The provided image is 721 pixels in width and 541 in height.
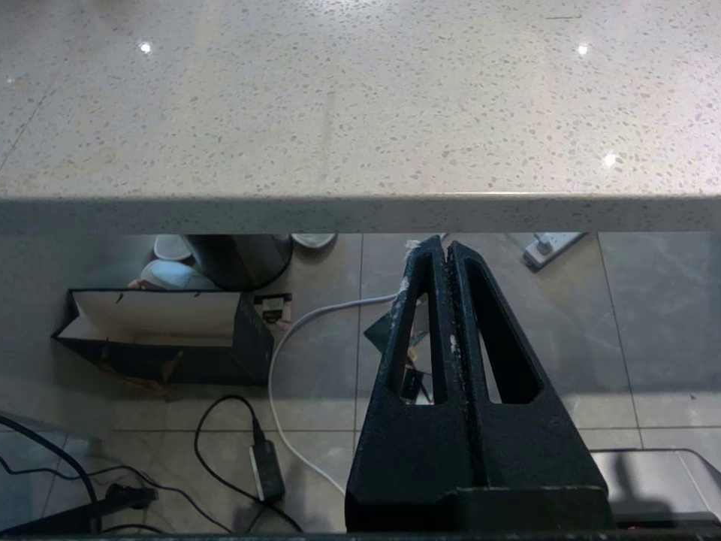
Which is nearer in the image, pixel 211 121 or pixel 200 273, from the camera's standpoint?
pixel 211 121

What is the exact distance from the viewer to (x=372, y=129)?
295mm

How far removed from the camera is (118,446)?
3.447 feet

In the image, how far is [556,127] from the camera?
0.944 feet

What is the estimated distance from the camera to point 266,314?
3.851 feet

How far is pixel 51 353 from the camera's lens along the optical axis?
907mm

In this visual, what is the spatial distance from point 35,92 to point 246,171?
15.6cm

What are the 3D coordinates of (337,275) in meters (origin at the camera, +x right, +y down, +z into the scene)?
(-0.054, 0.012, 1.222)

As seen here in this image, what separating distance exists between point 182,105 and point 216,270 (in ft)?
2.810

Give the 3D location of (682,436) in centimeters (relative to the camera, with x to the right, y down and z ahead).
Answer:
(67.3, 34.9, 95.9)

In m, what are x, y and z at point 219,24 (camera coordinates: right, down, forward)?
(-0.096, -0.170, 0.346)

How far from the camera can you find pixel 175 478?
1.012 m

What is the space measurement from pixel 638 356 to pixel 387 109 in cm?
100.9

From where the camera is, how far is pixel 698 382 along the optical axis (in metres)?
1.011

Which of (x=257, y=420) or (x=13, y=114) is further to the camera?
(x=257, y=420)

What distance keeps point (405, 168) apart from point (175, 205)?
0.132 metres

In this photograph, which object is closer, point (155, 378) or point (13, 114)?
point (13, 114)

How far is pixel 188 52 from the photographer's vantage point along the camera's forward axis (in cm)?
33.5

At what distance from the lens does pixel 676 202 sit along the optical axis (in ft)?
0.868

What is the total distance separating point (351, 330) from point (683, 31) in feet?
2.987

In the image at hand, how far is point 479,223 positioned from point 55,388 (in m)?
0.912
